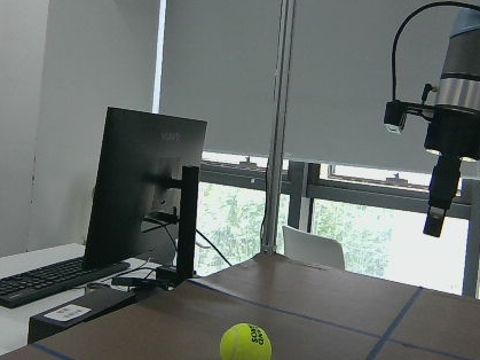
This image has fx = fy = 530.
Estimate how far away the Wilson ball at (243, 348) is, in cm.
70.0
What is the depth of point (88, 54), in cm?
255.3
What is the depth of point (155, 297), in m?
0.978
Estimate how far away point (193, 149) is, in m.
1.387
